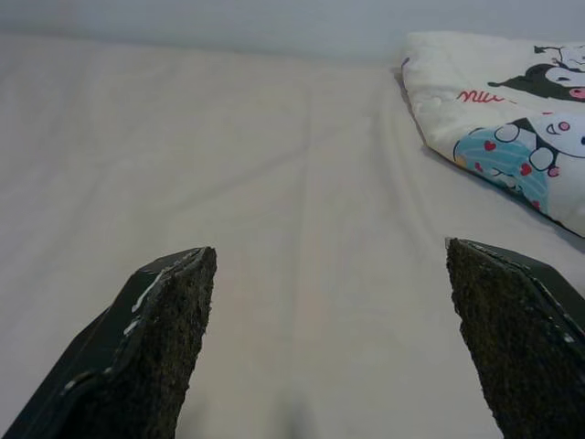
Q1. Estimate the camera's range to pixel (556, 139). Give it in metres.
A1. Roughly 0.388 metres from the viewpoint.

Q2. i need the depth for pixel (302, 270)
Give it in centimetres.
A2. 37.3 centimetres or so.

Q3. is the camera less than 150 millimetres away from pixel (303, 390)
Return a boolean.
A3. false

